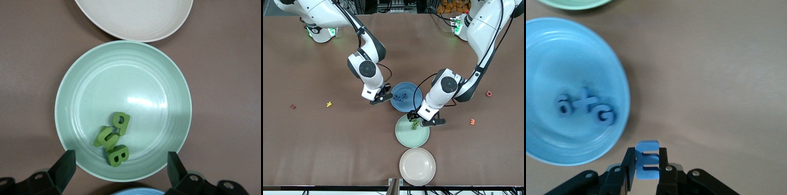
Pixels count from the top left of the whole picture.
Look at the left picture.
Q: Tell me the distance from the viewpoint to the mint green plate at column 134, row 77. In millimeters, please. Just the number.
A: 245
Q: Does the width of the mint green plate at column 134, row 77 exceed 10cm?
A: Yes
